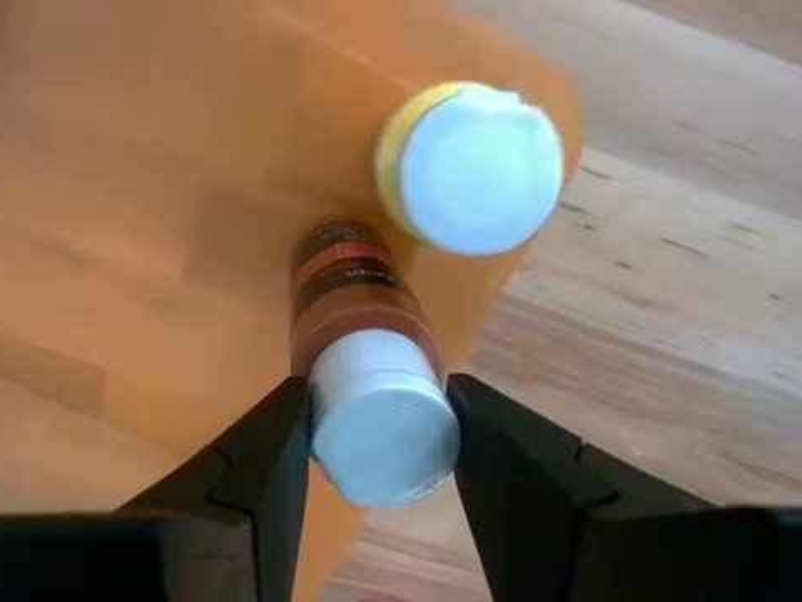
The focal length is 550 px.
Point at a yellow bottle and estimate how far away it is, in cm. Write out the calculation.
Position in the image: (468, 164)
Opposite edges: (432, 244), (525, 104)
Size in the image = √((525 − 432)² + (244 − 104)²) = 168 px
True size ≈ 2.7 cm
Depth = focal length × true size ÷ size in the image = 550 × 2.7 ÷ 168 = 8.8 cm
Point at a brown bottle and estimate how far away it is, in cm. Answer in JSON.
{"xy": [358, 362], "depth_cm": 10.7}
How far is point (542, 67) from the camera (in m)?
0.177
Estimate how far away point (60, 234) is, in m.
0.199
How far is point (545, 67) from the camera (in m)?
0.177
